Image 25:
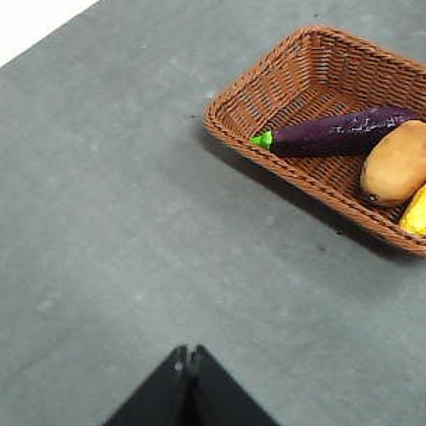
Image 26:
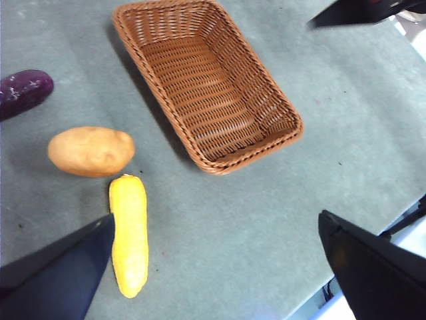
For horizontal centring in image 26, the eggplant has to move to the right.
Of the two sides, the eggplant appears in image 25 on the right.
